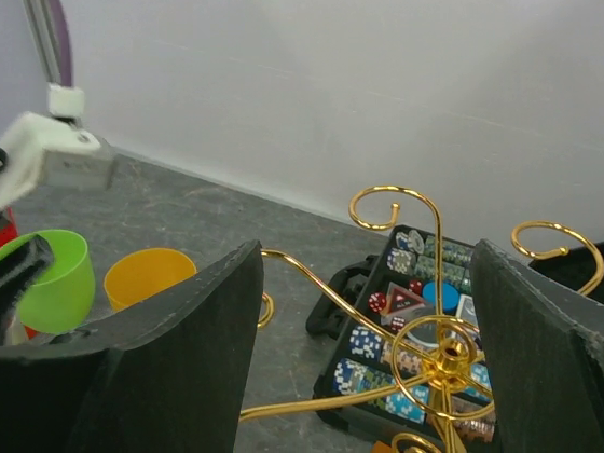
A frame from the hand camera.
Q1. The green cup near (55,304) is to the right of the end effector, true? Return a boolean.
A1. false

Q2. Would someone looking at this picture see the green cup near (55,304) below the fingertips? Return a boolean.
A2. True.

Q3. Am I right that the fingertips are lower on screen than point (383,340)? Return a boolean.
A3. False.

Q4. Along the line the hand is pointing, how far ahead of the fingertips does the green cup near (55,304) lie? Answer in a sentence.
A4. The fingertips would draw level with the green cup near (55,304) after a forward move of 0.120 m.

